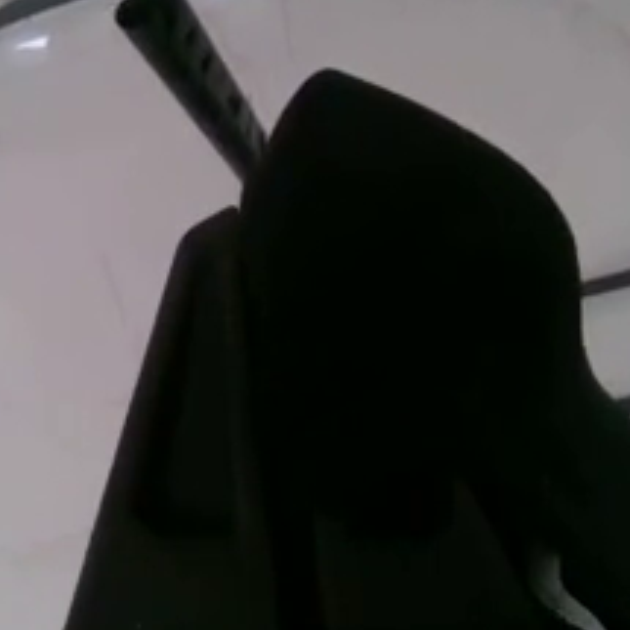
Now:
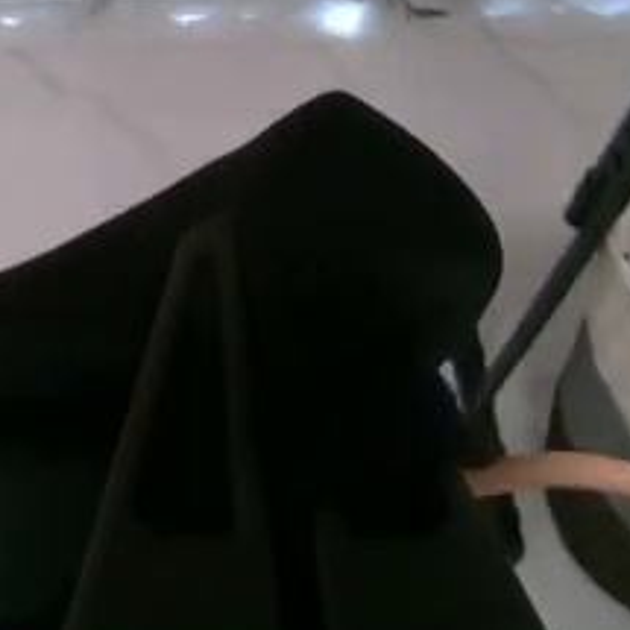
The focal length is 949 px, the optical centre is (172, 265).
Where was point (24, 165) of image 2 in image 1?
[437, 71]
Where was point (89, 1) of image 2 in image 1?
out of view
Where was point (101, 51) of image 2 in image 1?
out of view
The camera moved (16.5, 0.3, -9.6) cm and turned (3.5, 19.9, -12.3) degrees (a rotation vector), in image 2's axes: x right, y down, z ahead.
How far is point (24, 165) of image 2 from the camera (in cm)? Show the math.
Same point in image 1: (437, 71)
Lens distortion: small
With the camera's turn undone = (437, 71) rotated by (-3.5, -19.9, 12.3) degrees = (129, 161)
Disparity in x = 129 − 24 = 105 px
Pixels from centre = 129 − 172 = -43 px
Depth = (focal length × move right − pixels from centre × move ahead) ÷ disparity = (949 × 16.5 − (-43) × (-9.6)) ÷ 105 = (15658.5 − 412.8) ÷ 105 = 15245.7 ÷ 105 = 145.2 cm
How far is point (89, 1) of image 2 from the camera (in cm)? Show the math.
Same point in image 1: out of view, so can't triangulate
Estimated depth ≈ 156.3 cm
